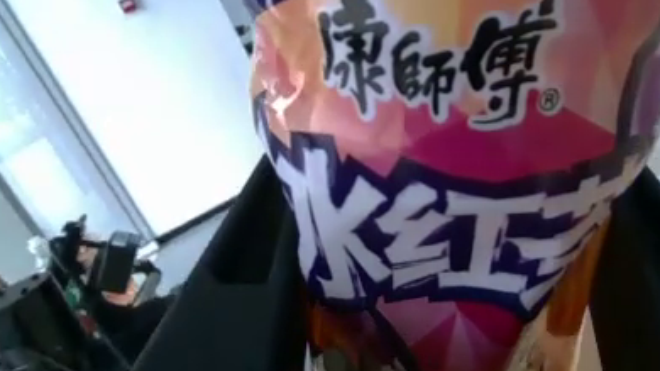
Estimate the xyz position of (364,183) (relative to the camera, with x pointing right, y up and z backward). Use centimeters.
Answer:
(0.5, 0.0, -7.2)

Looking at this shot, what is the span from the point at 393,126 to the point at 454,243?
0.062 ft

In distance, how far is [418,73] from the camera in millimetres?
62

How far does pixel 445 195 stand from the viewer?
70 mm

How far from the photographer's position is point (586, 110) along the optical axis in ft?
0.211

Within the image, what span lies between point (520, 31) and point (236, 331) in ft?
0.171

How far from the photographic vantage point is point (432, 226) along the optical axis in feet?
0.239

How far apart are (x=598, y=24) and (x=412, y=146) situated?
0.026 meters

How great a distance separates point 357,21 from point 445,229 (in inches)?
1.16

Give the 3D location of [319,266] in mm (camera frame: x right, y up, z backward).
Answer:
(-1, -12, -84)

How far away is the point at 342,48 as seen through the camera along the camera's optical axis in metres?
0.064

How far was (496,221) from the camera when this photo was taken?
72mm

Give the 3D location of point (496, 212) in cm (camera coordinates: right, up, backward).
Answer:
(2.2, -0.4, -7.1)

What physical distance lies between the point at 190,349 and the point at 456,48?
0.163 feet

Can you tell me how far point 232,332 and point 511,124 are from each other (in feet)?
0.147

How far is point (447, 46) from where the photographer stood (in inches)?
2.36

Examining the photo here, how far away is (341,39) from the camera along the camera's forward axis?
0.063 m

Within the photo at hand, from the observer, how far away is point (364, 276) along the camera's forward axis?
0.264 feet
